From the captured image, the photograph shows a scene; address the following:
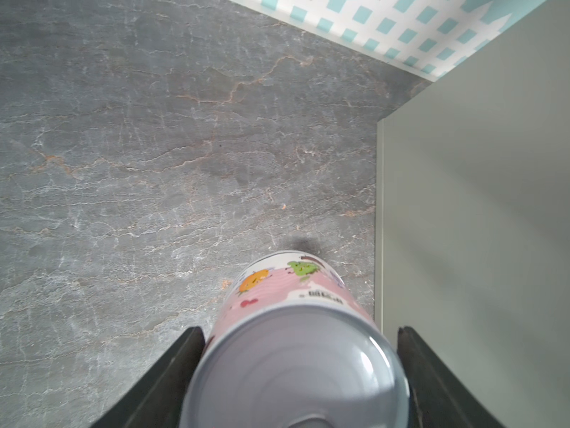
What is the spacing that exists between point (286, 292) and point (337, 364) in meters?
0.026

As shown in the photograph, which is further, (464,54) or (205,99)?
(464,54)

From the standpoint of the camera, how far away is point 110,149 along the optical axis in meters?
0.328

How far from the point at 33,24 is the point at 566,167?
622 mm

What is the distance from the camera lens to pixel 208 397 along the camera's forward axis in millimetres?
77

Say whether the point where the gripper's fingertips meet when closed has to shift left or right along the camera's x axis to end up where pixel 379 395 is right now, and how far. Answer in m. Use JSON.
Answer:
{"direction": "right", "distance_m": 0.026}

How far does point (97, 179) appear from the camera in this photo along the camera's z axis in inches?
12.56

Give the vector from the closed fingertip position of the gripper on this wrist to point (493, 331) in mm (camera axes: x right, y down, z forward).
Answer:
(220, 70, 151)

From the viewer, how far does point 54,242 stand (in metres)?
0.298

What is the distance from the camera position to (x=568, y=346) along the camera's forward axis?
0.634ft

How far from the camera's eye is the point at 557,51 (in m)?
0.218

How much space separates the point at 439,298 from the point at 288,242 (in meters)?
0.225

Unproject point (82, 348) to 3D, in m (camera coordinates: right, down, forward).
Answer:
(-0.232, 0.144, 0.294)

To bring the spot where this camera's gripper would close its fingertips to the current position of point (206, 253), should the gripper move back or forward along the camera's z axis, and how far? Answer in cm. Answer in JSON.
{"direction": "forward", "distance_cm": 25.4}

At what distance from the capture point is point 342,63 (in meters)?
0.475

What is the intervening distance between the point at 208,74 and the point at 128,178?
0.630 ft

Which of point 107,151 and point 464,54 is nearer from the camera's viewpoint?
point 107,151

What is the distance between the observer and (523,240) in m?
0.230

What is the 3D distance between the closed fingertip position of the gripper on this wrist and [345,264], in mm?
340

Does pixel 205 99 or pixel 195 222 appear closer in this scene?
pixel 195 222

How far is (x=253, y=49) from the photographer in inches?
16.34

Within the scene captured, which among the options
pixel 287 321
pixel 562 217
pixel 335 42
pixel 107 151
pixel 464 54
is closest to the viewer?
pixel 287 321

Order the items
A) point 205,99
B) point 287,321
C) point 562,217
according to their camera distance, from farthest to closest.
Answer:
point 205,99, point 562,217, point 287,321

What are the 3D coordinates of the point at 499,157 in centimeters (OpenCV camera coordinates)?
(24.9, -6.1, 26.0)

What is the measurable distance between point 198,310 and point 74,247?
162 mm

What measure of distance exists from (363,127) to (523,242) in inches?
12.58

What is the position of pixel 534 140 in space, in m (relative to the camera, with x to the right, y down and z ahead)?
(0.260, -0.071, 0.230)
